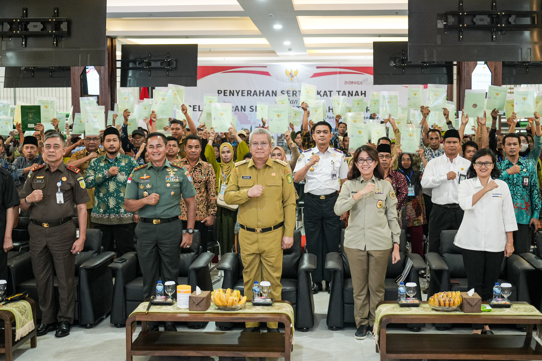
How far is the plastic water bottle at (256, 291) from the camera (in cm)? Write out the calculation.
Endpoints: (254, 281), (254, 299)
Physical size ~ 13.3 cm
Size in pixels = 299 - 281 = 18 px
Focal length ~ 500 px
Depth = focal length * physical size / size in pixels = 500 * 13.3 / 18 = 369.4 cm
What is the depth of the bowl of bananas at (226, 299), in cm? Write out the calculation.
Endpoints: (211, 299), (246, 299)
Physical size ~ 24.6 cm
Size in pixels = 246 - 211 = 35 px
Depth = focal length * physical size / size in pixels = 500 * 24.6 / 35 = 351.4 cm
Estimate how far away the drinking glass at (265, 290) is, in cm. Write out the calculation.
Endpoints: (265, 281), (265, 297)
Physical size ~ 12.2 cm
Size in pixels = 297 - 281 = 16 px
Depth = focal length * physical size / size in pixels = 500 * 12.2 / 16 = 381.2 cm
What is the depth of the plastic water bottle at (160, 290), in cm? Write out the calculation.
Endpoints: (158, 280), (160, 297)
Physical size ~ 12.8 cm
Size in pixels = sqrt((160 - 158)**2 + (297 - 280)**2) = 17 px
Depth = focal length * physical size / size in pixels = 500 * 12.8 / 17 = 376.5 cm
